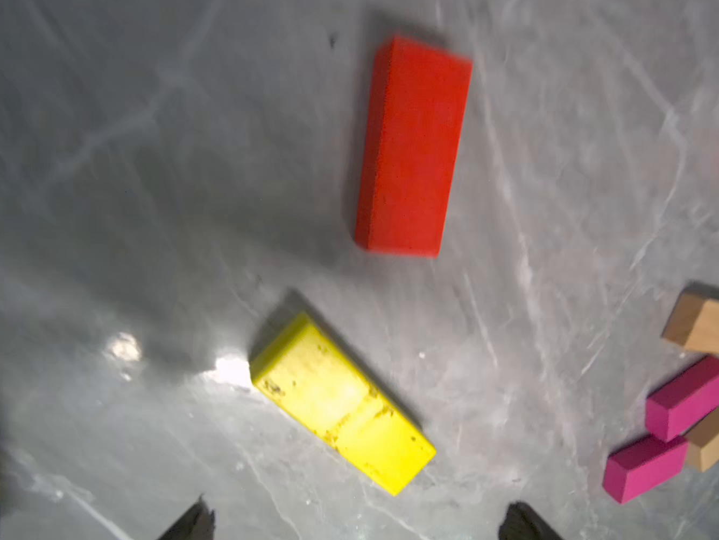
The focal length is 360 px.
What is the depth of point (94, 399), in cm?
11.9
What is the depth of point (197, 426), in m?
0.135
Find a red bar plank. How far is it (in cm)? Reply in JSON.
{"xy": [421, 78], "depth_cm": 11.0}
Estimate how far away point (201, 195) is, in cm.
11.3
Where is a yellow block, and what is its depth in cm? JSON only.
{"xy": [302, 373], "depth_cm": 13.0}
